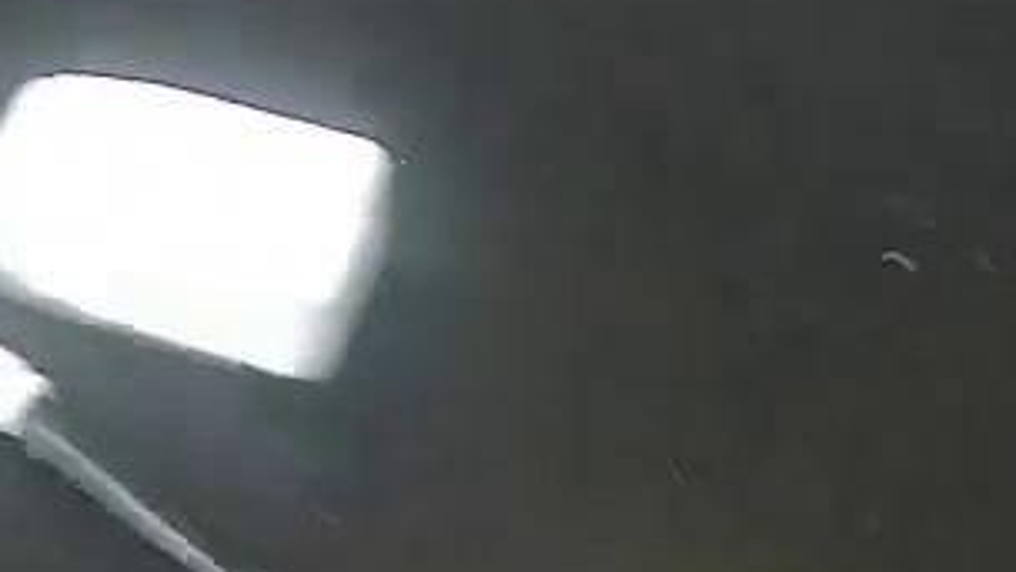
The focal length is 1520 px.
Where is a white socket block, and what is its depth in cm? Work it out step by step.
Position in the image: (182, 219)
Edge pixels: (130, 327), (193, 95)
Apparent size = √((193 − 130)² + (327 − 95)²) = 240 px
Real size ≈ 3.5 cm
Distance = focal length × real size / apparent size = 1520 × 3.5 / 240 = 22.2 cm
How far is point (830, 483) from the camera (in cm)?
21.4
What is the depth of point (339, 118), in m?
0.241
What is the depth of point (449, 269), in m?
0.228
